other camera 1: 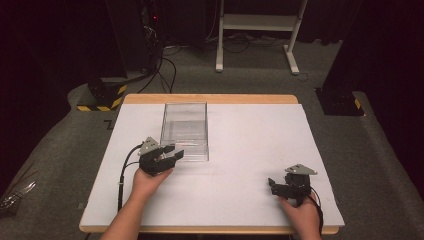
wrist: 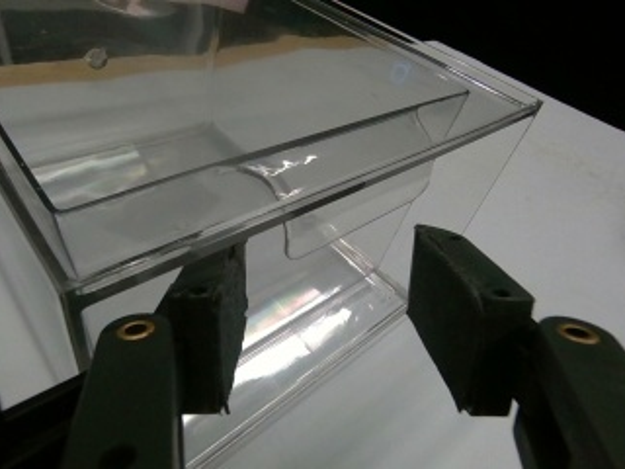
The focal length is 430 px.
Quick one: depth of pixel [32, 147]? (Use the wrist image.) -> approximately 0.233 meters
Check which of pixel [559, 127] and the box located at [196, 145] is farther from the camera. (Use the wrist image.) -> pixel [559, 127]
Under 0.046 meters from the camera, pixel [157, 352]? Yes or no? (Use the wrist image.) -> no
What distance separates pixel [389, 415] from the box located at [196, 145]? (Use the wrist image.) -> approximately 0.201 meters
